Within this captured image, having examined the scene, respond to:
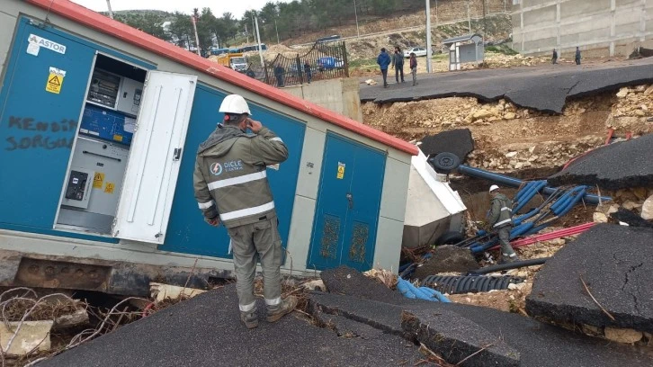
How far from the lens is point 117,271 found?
13.5 ft

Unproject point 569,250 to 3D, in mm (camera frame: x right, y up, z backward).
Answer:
(2078, -572, -4145)

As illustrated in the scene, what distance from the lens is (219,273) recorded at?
4.78 metres

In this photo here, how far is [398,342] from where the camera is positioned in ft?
10.5

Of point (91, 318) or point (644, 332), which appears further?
point (91, 318)

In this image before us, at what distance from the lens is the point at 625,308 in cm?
305

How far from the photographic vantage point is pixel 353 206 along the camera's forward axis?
19.8 ft

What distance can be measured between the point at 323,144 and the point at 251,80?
3.82 ft

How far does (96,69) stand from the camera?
14.6 feet

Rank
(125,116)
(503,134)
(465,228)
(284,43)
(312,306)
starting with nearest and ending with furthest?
(312,306)
(125,116)
(465,228)
(503,134)
(284,43)

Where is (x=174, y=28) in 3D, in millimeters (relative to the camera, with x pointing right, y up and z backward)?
(-15903, 16184, -50625)

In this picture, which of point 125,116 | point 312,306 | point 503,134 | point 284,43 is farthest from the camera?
point 284,43

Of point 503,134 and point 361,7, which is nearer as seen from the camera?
point 503,134

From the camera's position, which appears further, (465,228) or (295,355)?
(465,228)

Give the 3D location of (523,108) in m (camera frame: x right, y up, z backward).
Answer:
(4.68, 1.78, -11.50)

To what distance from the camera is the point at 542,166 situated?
10.9 meters

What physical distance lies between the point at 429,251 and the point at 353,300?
4017 millimetres

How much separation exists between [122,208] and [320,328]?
6.43ft

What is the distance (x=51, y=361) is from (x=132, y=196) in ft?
4.50

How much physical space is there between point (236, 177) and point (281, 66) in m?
11.7

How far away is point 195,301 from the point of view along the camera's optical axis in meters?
4.15

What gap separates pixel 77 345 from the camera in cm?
368

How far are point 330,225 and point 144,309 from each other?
235cm
